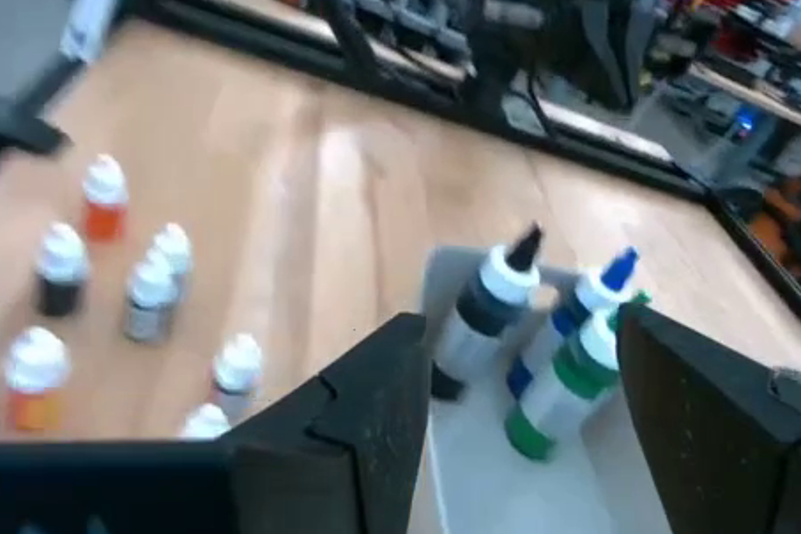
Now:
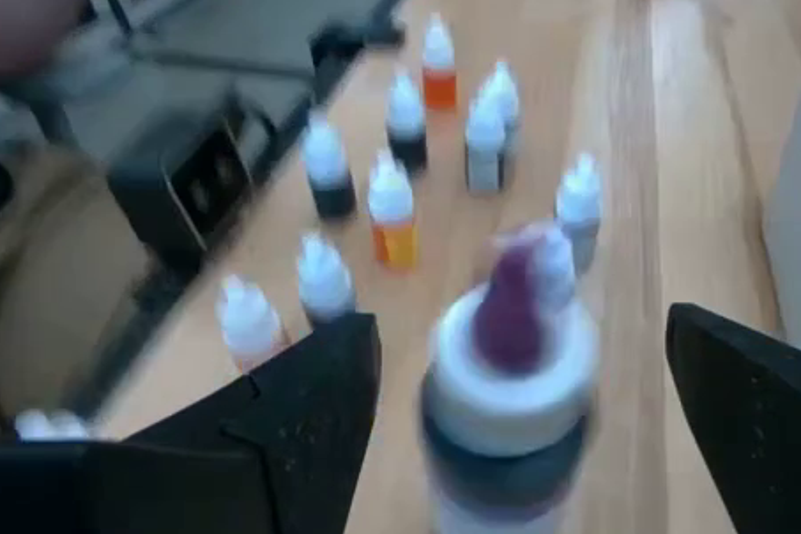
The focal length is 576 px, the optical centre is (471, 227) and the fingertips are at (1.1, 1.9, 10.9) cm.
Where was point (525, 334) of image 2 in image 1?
out of view
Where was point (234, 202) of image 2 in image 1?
out of view
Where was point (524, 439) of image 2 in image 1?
out of view
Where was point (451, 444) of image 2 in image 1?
out of view
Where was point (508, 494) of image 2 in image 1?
out of view
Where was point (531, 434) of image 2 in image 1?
out of view
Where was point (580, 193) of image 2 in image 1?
[242, 366]
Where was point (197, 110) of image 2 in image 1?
out of view
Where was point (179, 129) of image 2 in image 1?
out of view
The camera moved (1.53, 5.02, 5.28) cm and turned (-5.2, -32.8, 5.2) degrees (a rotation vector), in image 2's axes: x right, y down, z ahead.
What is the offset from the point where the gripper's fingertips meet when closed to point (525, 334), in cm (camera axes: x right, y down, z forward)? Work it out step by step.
Same point in image 1: out of view, so can't triangulate
Depth ≈ 8.5 cm
Right of the camera = (x − centre x) × depth ÷ focal length = (525 − 471) × 8.5 ÷ 576 = 0.8 cm
Down from the camera = (y − centre y) × depth ÷ focal length = (334 − 227) × 8.5 ÷ 576 = 1.6 cm
Offset = (right, down, depth) − fingertips = (0.8, 1.6, 8.5) − (1.1, 1.9, 10.9) = (-0.3, -0.3, -2.4) cm
Between the fingers? maybe
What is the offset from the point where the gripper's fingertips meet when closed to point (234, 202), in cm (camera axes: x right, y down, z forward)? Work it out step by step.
Same point in image 1: out of view, so can't triangulate
Depth ≈ 24.6 cm
Right of the camera = (x − centre x) × depth ÷ focal length = (234 − 471) × 24.6 ÷ 576 = -10.1 cm
Down from the camera = (y − centre y) × depth ÷ focal length = (202 − 227) × 24.6 ÷ 576 = -1.1 cm
Offset = (right, down, depth) − fingertips = (-10.1, -1.1, 24.6) − (1.1, 1.9, 10.9) = (-11.2, -3.0, 13.7) cm
Between the fingers? no
